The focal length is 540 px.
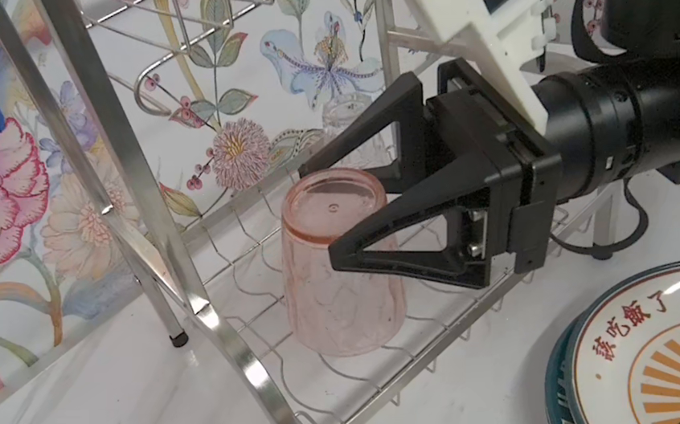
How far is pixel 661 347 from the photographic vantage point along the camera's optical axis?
38.1 cm

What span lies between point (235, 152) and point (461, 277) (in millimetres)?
461

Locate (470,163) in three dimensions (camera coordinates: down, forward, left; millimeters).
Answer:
(-18, 252, -55)

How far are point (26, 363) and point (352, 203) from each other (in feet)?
1.472

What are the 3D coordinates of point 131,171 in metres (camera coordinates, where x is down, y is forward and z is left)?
(-0.017, 0.248, 0.099)

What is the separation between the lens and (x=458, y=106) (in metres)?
0.281

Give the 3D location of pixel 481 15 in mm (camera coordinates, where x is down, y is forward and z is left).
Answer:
(-70, 232, -53)

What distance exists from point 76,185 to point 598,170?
0.474m

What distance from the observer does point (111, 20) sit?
54.0 cm

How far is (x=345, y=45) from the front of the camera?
2.577 ft

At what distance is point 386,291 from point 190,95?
1.341 ft

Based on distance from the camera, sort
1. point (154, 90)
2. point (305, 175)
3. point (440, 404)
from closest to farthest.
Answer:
point (305, 175), point (440, 404), point (154, 90)

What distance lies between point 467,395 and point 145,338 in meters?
0.306

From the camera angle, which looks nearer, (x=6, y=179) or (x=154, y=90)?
(x=6, y=179)

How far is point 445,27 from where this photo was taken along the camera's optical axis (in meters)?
0.232

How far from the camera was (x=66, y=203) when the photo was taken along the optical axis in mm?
538

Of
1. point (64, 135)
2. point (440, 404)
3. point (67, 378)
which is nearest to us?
point (64, 135)

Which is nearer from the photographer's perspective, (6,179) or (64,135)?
(64,135)

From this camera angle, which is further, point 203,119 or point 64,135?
point 203,119

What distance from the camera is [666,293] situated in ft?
1.320

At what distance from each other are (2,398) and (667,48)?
2.012ft

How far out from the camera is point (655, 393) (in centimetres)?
35.8

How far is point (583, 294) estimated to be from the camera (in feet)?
1.504
